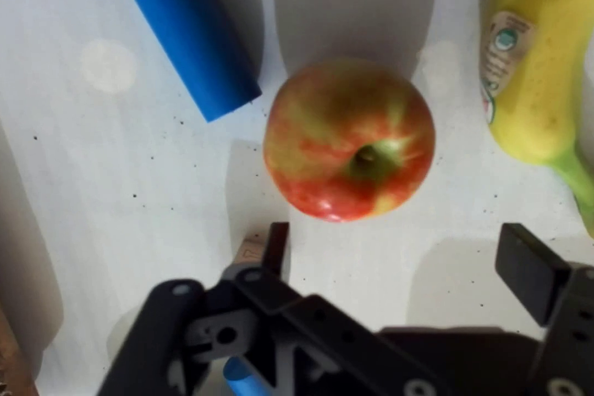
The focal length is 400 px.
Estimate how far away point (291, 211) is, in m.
0.224
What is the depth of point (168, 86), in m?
0.201
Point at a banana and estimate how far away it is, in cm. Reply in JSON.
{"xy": [537, 31], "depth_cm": 14.9}
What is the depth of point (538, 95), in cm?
15.9
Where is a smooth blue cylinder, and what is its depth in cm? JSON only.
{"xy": [190, 23], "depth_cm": 16.6}
